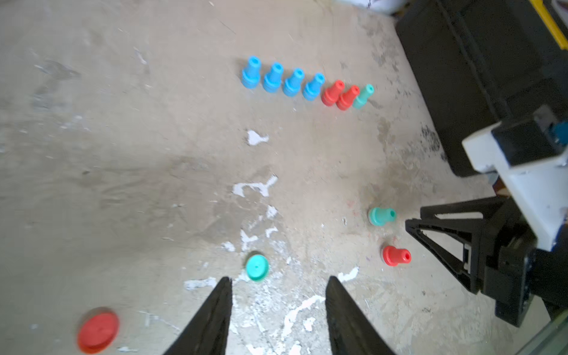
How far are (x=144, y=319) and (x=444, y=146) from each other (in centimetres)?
56.6

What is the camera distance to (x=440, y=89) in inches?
17.00

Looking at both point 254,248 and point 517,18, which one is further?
point 517,18

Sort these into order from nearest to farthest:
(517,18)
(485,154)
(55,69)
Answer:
(485,154) < (55,69) < (517,18)

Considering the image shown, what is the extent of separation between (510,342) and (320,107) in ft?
1.60

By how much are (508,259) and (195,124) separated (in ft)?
1.05

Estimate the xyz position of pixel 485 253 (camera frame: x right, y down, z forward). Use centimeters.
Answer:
(16.6, 5.8, 17.0)

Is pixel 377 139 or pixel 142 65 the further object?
pixel 377 139

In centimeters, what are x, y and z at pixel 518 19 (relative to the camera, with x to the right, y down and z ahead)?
(37.7, -23.7, 32.6)

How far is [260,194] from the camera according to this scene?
0.26m

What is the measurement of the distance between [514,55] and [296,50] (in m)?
0.36

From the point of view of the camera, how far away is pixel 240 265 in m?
0.23

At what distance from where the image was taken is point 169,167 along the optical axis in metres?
0.23

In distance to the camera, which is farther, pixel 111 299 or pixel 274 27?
pixel 274 27

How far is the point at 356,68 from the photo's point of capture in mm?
411

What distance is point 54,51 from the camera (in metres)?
0.22

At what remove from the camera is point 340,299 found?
0.259 feet

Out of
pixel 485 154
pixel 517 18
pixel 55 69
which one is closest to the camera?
pixel 485 154

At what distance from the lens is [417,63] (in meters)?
0.47

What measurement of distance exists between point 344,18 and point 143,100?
17.52 inches

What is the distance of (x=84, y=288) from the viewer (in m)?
0.18

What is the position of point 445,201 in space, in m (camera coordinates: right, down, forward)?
(0.310, 0.043, 0.392)

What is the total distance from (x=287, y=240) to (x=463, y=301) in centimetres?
32.1
